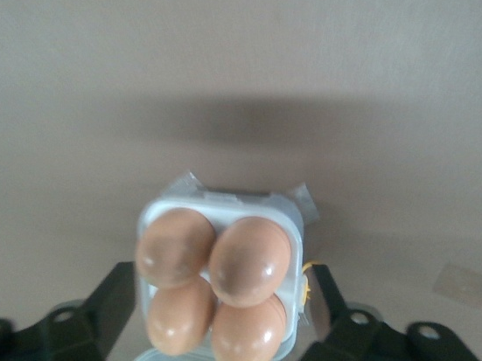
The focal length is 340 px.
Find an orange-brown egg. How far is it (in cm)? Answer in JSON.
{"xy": [248, 334], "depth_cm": 18.5}
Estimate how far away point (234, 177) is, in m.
0.229
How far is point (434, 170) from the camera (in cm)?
19.9
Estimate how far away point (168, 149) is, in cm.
23.6
